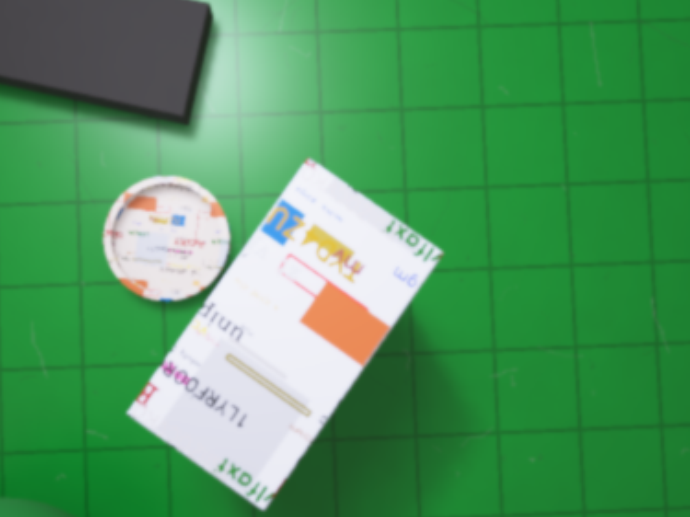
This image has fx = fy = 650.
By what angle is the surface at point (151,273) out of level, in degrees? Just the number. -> 0
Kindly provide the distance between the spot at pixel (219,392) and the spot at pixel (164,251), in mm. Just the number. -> 171
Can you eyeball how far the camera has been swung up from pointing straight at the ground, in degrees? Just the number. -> 6
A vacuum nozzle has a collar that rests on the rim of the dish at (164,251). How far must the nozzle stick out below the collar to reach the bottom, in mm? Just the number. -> 8
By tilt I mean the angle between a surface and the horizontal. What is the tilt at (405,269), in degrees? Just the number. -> 0
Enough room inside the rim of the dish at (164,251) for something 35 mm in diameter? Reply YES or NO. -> YES
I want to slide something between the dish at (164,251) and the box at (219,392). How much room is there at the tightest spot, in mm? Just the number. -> 18
